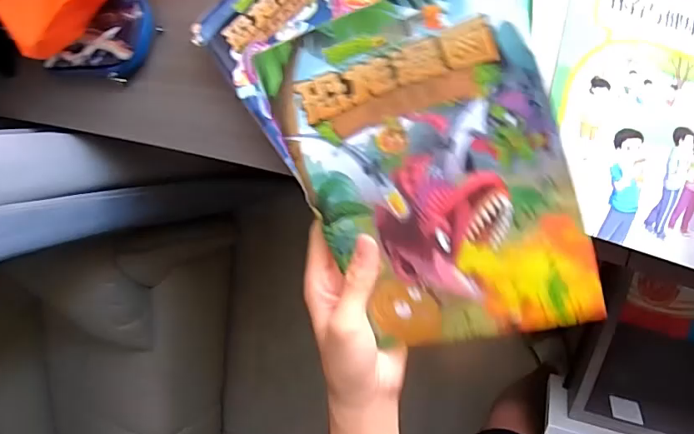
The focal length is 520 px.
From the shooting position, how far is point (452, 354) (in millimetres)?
1148

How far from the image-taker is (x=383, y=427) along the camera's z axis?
36.9cm

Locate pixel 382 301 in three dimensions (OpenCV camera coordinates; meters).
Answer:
(0.025, 0.059, 0.360)

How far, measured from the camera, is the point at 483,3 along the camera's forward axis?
0.902 feet

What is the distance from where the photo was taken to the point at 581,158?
38.6 cm

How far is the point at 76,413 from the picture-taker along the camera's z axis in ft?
4.797

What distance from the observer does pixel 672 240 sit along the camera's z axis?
36.3cm

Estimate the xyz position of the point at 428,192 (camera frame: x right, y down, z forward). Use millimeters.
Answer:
(51, -16, 322)

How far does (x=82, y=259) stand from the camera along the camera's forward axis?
3.445 ft

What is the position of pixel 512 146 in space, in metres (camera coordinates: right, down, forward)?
(0.097, -0.043, 0.291)

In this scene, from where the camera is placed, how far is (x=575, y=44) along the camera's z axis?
14.79 inches

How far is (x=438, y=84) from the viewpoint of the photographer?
298 mm
